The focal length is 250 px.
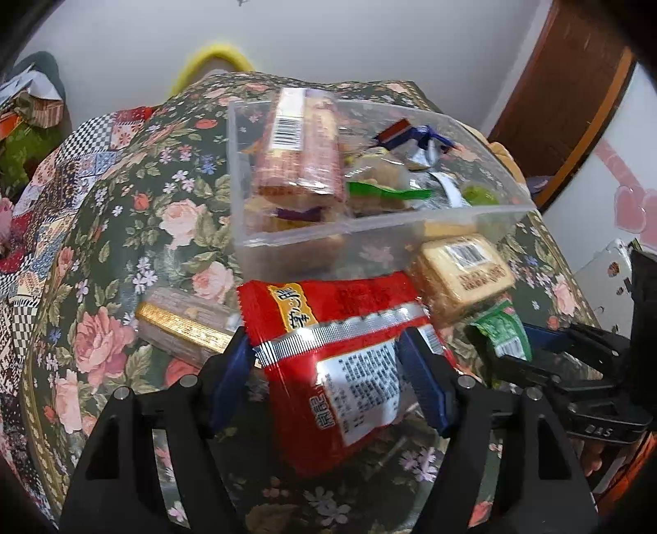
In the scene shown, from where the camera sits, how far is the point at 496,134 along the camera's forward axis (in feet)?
5.298

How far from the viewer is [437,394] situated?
70mm

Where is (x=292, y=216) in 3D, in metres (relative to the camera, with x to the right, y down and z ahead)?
(-0.016, -0.022, 0.109)

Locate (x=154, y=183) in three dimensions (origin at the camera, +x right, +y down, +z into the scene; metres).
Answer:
(-0.170, -0.079, 0.193)

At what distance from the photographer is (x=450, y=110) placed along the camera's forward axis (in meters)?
1.534

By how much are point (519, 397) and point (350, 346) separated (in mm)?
75

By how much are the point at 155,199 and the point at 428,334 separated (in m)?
0.245

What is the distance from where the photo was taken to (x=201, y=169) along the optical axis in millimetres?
218

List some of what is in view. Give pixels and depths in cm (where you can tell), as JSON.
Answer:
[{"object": "tan biscuit pack", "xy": [464, 275], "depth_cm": 15.2}, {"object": "gold-edged brown bar", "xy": [184, 324], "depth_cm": 12.0}, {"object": "wooden door", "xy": [575, 82]}, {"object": "clear plastic bin", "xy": [369, 229]}, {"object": "red snack packet", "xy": [345, 336], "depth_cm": 10.9}]

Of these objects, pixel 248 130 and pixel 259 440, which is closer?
pixel 259 440

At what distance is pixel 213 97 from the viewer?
0.987 feet

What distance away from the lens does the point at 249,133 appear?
206mm

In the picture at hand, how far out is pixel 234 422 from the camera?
0.401 ft

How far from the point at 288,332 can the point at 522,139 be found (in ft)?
7.445

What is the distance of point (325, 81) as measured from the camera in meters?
1.156

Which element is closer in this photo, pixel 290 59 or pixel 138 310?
pixel 138 310

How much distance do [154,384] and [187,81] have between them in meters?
1.366

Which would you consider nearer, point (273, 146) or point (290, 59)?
point (273, 146)
